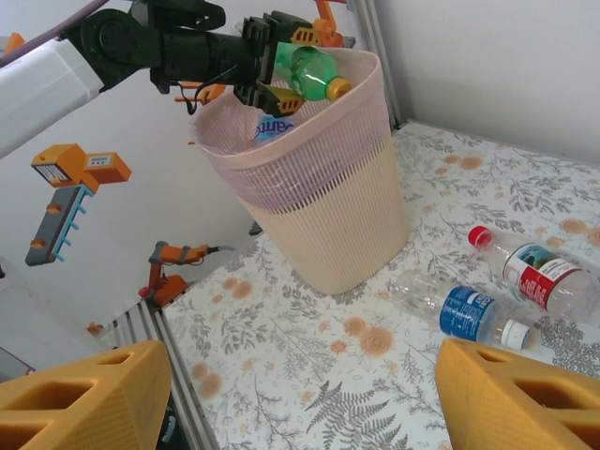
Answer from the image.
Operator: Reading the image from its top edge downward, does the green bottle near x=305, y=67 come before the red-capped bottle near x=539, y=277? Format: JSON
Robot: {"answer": "yes"}
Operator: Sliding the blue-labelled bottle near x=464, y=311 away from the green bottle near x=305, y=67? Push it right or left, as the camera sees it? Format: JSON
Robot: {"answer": "right"}
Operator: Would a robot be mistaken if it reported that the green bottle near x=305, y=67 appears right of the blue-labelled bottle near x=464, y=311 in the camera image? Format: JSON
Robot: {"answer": "yes"}
